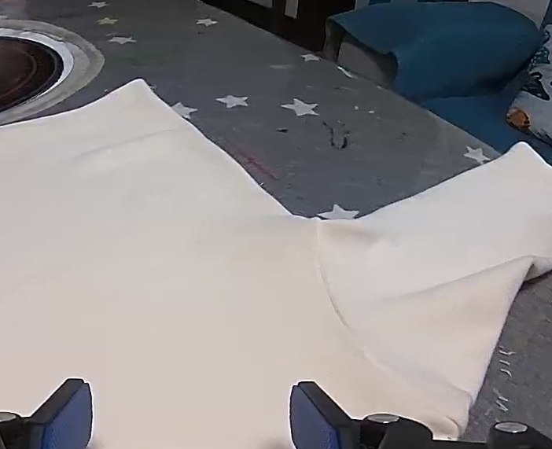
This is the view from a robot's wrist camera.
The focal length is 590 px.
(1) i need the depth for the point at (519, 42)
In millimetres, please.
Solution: 1451 mm.
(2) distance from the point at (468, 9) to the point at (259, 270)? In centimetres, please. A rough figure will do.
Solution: 143 cm.
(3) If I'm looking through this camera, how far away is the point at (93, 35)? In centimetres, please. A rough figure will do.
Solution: 54 cm.
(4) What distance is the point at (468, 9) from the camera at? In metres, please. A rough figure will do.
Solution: 1.45 m.
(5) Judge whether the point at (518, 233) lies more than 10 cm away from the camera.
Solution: Yes.
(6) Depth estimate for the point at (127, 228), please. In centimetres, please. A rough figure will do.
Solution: 28 cm.
